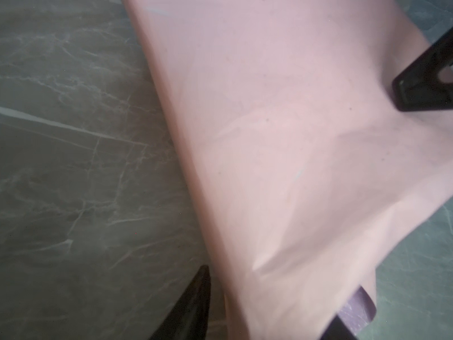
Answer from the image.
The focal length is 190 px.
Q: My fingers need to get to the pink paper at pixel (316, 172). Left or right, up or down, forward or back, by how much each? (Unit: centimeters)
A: Right: 2.3 cm, up: 5.6 cm, back: 0.3 cm
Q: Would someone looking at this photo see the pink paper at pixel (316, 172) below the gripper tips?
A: No
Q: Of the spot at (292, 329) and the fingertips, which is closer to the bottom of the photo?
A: The spot at (292, 329)
